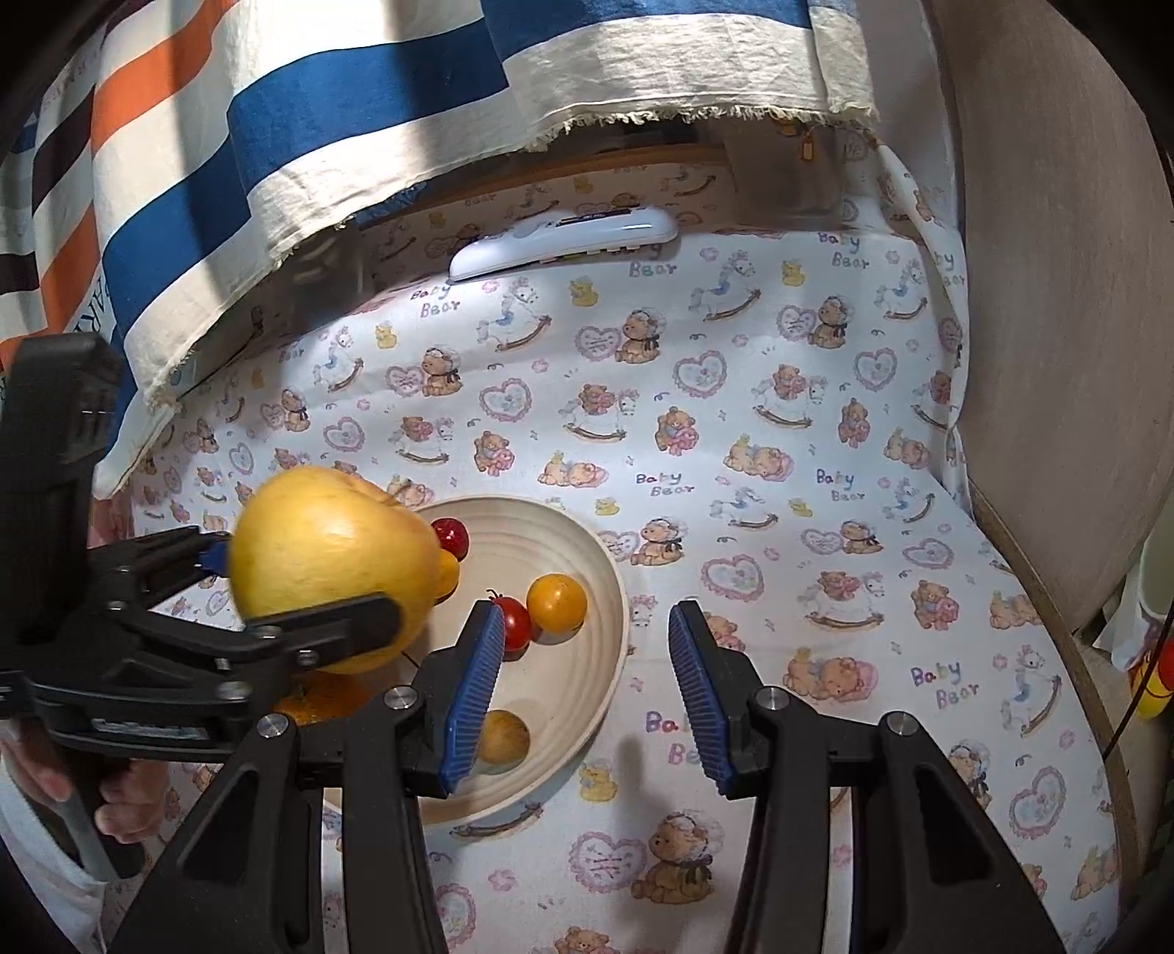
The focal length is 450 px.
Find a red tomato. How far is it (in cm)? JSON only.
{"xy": [516, 621], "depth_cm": 19.6}
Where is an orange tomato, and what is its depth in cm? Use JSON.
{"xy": [558, 604], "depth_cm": 19.7}
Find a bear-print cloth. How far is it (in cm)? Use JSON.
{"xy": [734, 441], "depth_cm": 29.9}
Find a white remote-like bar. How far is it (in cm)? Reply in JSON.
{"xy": [566, 239], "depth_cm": 22.5}
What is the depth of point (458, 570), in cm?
24.3
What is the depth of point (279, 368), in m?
0.275
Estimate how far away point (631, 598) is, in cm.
22.4
